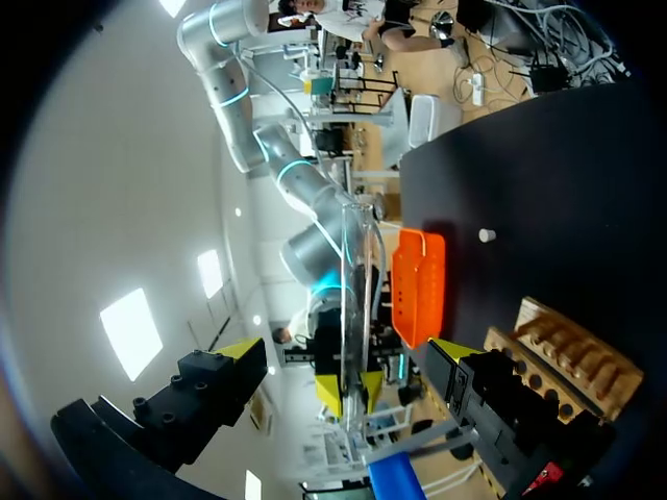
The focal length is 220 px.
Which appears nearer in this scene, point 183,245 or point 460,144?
point 460,144

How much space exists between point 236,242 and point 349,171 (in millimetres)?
3074

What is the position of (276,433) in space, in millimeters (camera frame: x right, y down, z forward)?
(-1559, 3977, 3764)

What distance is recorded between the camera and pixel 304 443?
3.552 metres

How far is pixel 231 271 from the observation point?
3.557m

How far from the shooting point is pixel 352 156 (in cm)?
448.3

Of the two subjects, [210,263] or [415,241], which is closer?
[415,241]

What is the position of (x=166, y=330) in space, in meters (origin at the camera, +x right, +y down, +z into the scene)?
(-1.751, 0.685, 1.569)

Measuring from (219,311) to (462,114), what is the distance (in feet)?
12.306

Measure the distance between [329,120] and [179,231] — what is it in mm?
2153

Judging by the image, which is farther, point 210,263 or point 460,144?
point 210,263

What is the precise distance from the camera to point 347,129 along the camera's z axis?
446.9 cm

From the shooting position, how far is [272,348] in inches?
216.76

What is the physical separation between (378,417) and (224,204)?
4783 millimetres

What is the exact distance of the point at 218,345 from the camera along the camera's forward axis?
2659 mm

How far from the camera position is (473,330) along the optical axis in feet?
1.282

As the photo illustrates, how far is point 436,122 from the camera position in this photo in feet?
3.690
